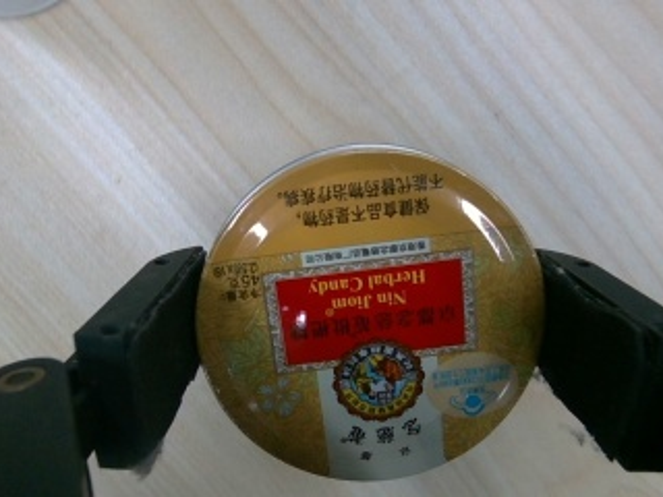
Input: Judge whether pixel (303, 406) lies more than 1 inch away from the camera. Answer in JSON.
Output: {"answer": true}
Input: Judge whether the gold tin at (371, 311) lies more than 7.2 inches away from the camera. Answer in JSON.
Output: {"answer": false}
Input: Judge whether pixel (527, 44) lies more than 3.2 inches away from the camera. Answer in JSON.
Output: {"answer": true}
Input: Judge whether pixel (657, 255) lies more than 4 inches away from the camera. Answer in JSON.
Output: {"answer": true}
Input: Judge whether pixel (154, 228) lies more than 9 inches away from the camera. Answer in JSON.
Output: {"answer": false}
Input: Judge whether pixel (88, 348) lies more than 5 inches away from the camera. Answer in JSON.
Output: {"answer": false}
